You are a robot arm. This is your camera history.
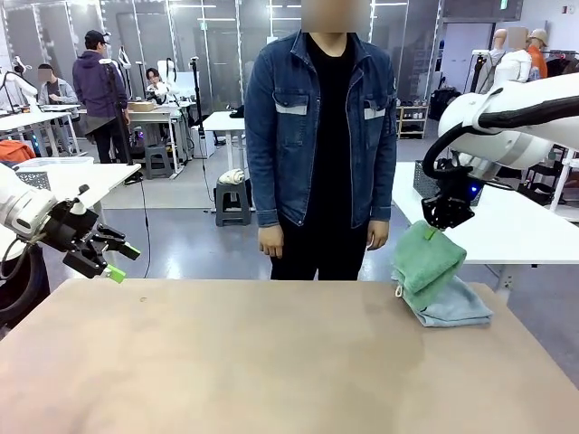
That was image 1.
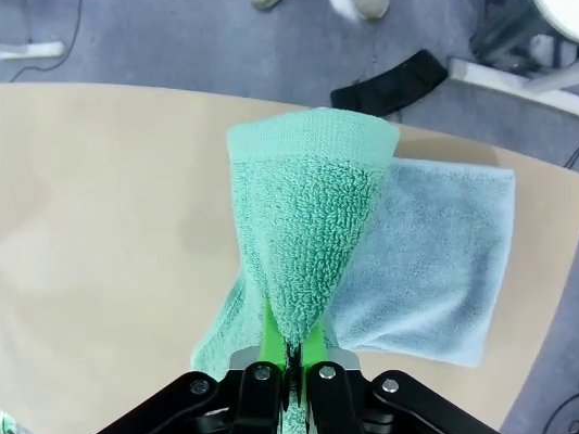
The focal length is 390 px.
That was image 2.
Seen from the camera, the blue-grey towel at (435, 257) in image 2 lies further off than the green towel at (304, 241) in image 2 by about 0.171 m.
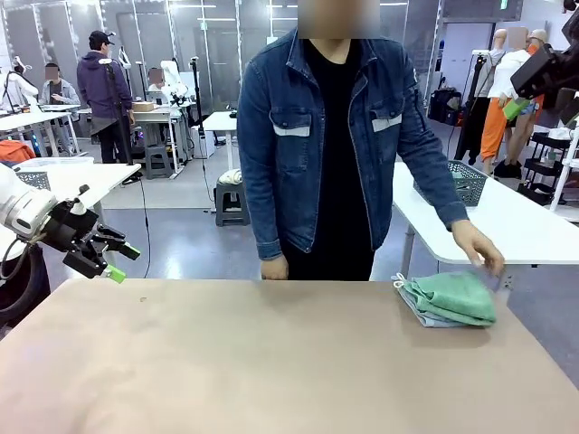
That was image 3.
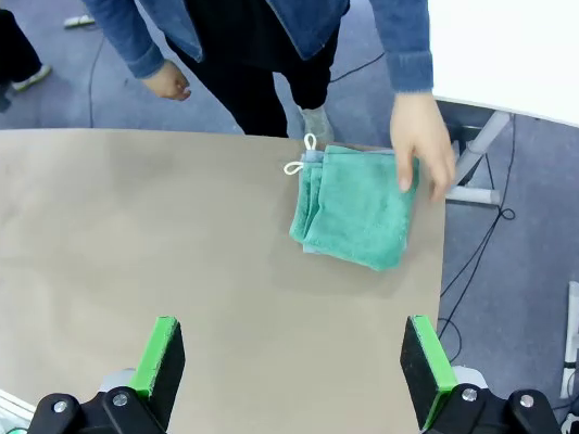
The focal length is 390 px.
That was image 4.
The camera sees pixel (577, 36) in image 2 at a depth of 0.264 m.
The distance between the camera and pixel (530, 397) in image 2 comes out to 1.186 m.
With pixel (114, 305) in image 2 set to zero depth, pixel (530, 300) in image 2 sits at -0.104 m.
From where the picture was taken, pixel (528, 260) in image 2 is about 0.302 m away.
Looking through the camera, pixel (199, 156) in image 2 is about 0.354 m away.
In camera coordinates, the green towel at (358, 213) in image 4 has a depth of 0.623 m.
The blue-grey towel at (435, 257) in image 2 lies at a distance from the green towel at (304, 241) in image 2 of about 0.206 m.
